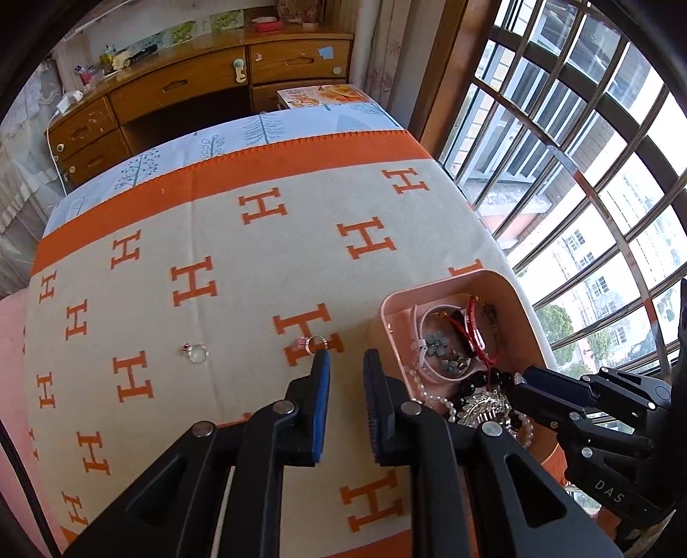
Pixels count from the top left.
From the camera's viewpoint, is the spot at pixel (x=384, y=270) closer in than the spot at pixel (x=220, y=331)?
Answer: Nope.
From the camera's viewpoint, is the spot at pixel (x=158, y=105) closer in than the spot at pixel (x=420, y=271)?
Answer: Nope.
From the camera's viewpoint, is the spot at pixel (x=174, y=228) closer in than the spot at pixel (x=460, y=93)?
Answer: Yep.
